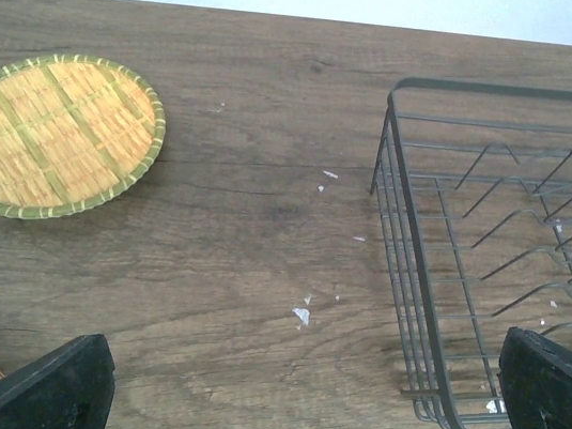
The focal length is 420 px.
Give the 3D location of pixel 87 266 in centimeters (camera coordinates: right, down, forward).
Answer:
(-15.5, 4.1, 33.4)

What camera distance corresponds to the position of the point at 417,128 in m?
0.446

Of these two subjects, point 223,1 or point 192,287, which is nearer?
point 192,287

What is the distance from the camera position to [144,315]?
1.052 feet

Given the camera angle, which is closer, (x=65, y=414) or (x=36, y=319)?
(x=65, y=414)

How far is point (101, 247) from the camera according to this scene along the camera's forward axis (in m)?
0.342

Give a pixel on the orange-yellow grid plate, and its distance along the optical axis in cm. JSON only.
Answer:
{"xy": [57, 135], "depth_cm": 38.0}

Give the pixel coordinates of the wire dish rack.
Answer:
[417, 297]

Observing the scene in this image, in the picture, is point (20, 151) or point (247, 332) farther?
point (20, 151)

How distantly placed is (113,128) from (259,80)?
15.9cm

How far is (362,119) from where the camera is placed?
0.444 meters

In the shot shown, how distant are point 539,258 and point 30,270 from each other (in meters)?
0.439

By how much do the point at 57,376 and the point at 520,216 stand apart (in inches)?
16.90

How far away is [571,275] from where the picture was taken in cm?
37.9

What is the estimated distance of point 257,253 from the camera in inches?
13.99

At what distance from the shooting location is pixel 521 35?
54.4 cm

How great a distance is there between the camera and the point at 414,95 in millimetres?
471

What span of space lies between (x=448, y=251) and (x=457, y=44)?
0.304 m

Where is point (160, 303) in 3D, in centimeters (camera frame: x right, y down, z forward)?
(-9.6, 6.8, 32.6)
